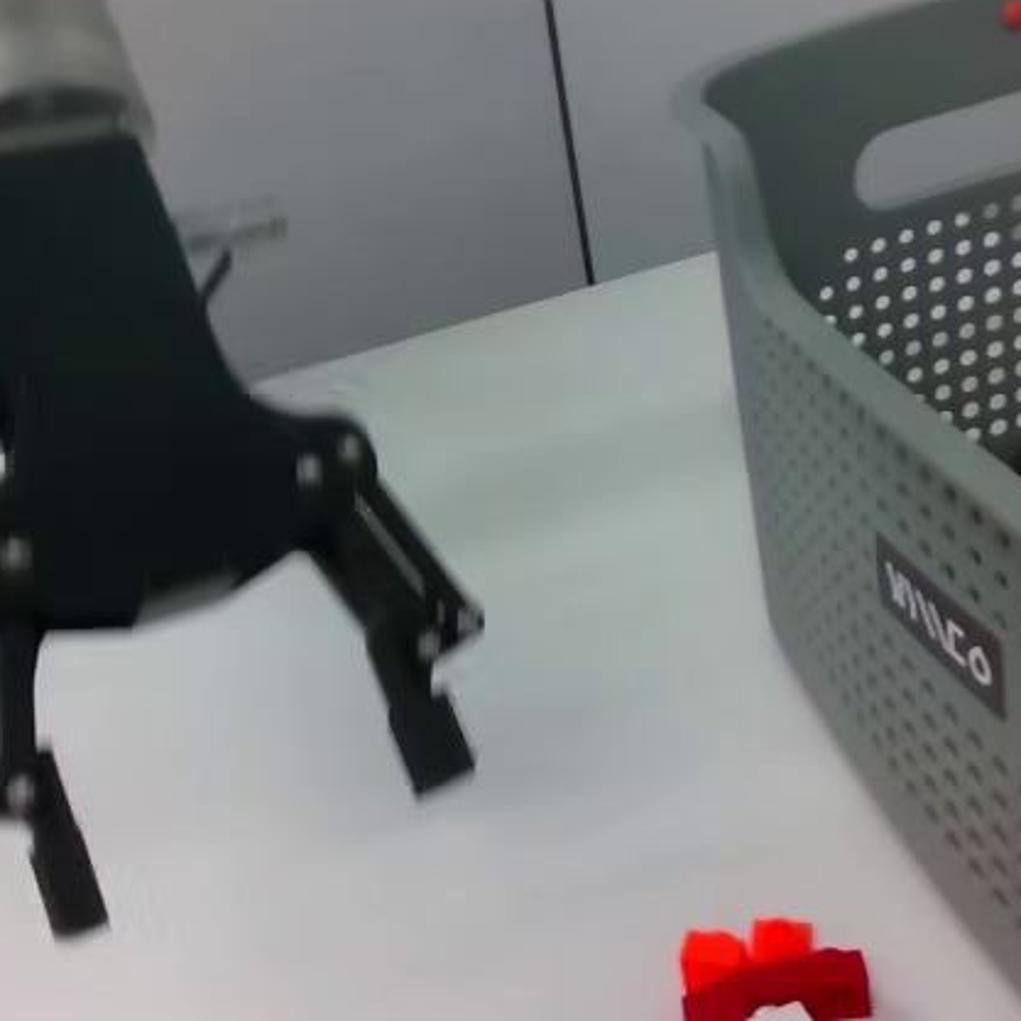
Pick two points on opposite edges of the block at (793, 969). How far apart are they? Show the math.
Actual size ≈ 4.6 cm
Opposite edges: (681, 969), (865, 969)
Size in the image = 865 - 681 = 184 px
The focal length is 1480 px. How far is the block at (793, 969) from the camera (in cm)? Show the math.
Distance = focal length · actual size / size in the image = 1480 · 4.6 / 184 = 37.0 cm
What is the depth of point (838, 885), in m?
0.420
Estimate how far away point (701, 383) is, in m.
0.688
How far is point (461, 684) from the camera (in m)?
0.532
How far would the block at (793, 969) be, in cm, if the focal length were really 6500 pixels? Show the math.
Distance = focal length · actual size / size in the image = 6500 · 4.6 / 184 = 162.5 cm
